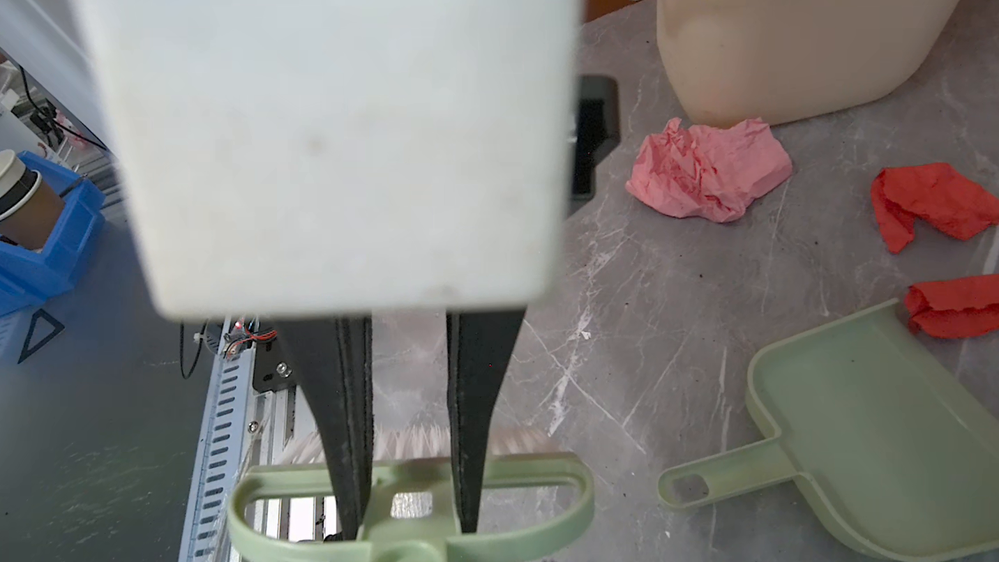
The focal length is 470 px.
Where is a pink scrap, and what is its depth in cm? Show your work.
Pixel: (707, 173)
Edge pixels: (708, 219), (709, 127)
Span in pixels = sqrt((709 - 708)^2 + (219 - 127)^2) = 92 px
Physical span: about 7.8 cm
Depth = focal length * physical span / span in pixels = 470 * 7.8 / 92 = 39.8 cm
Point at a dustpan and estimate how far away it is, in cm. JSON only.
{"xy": [887, 438], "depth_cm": 26.6}
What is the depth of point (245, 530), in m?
0.116
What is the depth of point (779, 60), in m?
0.356
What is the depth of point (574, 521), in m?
0.119
